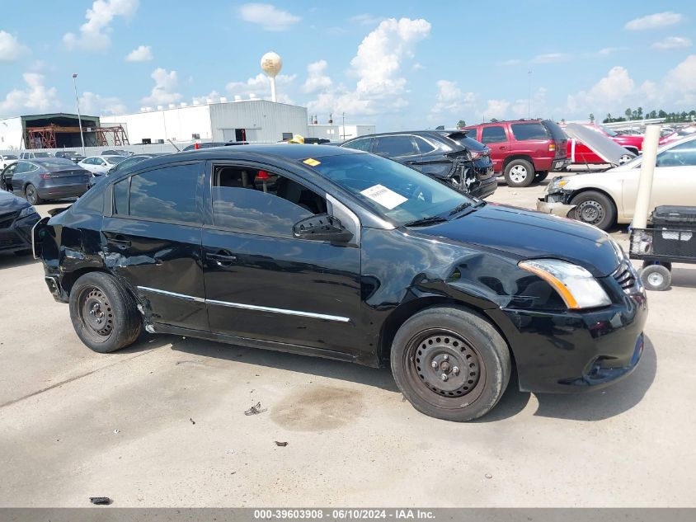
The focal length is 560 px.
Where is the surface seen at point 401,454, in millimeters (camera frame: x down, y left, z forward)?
(1090, -299, 3164)

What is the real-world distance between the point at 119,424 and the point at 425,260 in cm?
228

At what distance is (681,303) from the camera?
18.0ft

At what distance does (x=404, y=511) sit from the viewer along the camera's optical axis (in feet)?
8.82

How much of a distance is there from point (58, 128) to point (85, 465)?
60.4 metres

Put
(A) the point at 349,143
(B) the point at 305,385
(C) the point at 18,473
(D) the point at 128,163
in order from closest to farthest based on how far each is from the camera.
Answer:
(C) the point at 18,473, (B) the point at 305,385, (D) the point at 128,163, (A) the point at 349,143

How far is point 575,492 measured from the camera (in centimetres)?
275

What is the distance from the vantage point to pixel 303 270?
3731mm

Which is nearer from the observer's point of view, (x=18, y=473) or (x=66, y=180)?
(x=18, y=473)

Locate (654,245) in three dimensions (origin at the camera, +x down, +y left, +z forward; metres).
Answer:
(-0.16, -3.10, 5.69)

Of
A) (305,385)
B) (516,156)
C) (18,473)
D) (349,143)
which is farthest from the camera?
(516,156)

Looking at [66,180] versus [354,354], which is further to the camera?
[66,180]

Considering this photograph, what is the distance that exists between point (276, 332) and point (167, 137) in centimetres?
6185

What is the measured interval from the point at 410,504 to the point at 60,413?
2.59 metres

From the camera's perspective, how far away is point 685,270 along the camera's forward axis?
670cm

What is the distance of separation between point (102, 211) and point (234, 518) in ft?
10.0

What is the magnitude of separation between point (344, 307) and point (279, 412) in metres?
0.83

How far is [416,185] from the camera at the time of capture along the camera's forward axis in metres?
4.46

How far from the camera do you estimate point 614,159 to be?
9.08m

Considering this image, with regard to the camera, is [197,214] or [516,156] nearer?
[197,214]

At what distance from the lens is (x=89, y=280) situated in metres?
4.82

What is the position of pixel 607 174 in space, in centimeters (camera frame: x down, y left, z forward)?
(-133, -398, 864)

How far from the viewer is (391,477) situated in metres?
2.96
